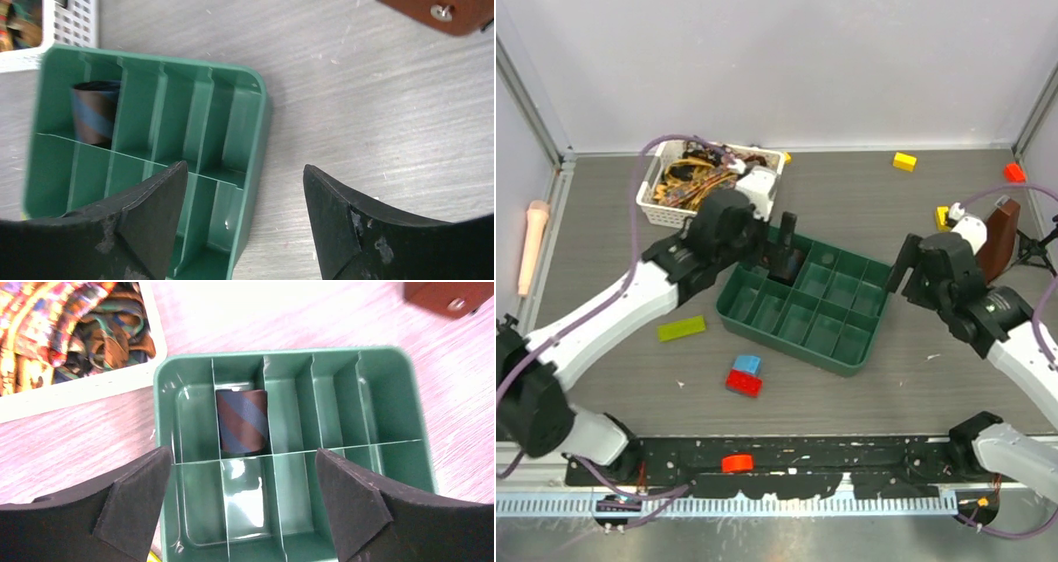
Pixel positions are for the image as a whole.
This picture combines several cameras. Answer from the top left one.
The object referred to as the roll at (96,113) is roughly 0.083m long.
The roll at (96,113) has a depth from the camera of 0.300m.
